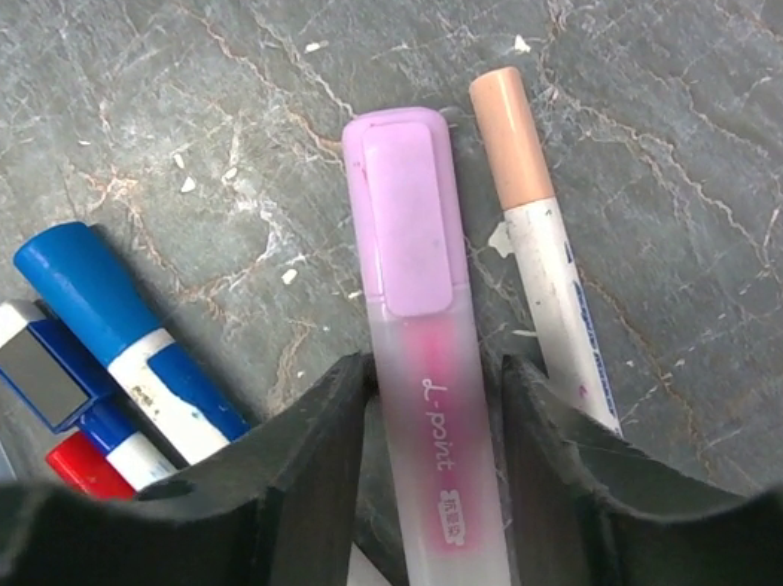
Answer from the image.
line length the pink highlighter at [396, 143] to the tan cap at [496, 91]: 2.6 cm.
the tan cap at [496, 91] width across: 1.2 cm.
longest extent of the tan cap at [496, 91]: 3.0 cm.
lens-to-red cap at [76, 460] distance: 14.4 cm.
